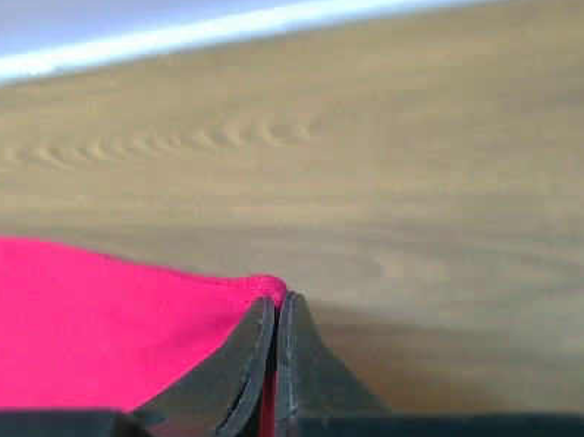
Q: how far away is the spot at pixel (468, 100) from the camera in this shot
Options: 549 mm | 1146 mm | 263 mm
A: 263 mm
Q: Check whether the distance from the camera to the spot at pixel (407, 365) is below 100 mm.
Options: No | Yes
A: No
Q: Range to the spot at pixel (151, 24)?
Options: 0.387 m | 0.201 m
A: 0.387 m
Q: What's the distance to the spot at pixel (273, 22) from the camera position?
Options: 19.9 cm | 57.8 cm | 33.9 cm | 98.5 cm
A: 33.9 cm
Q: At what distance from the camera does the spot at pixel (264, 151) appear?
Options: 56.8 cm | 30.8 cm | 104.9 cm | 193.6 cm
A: 30.8 cm
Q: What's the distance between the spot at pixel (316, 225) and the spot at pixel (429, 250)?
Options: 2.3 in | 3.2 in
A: 2.3 in
